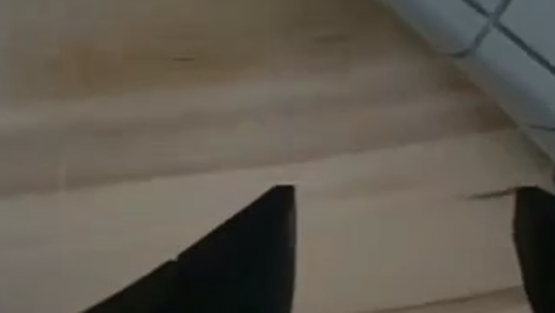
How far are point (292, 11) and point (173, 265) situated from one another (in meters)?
0.090

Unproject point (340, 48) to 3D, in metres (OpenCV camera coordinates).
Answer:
(0.017, -0.029, 0.154)

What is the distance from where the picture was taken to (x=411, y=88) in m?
0.161

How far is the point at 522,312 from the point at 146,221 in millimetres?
135

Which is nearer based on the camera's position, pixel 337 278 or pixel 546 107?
pixel 546 107

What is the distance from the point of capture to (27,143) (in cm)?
15.3

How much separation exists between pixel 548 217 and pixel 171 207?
4.18 inches

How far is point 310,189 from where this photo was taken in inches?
6.67

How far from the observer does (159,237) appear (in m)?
0.169

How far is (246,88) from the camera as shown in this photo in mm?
155

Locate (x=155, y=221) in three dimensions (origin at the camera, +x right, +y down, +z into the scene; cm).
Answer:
(-3.3, 1.8, 16.6)

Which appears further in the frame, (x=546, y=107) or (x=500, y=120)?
(x=500, y=120)

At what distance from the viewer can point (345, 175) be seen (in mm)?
169

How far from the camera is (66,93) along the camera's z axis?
0.149m

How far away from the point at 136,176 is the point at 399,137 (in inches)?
2.92

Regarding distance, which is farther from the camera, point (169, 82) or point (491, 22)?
point (169, 82)

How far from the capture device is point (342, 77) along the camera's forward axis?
6.19 inches

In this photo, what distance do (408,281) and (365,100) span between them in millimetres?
66

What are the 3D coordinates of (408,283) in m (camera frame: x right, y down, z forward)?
(0.043, 0.042, 0.189)

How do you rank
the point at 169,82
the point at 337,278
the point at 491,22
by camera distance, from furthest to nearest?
the point at 337,278
the point at 169,82
the point at 491,22

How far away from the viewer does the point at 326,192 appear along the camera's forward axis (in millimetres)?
171

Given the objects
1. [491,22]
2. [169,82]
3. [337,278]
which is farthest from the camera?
[337,278]
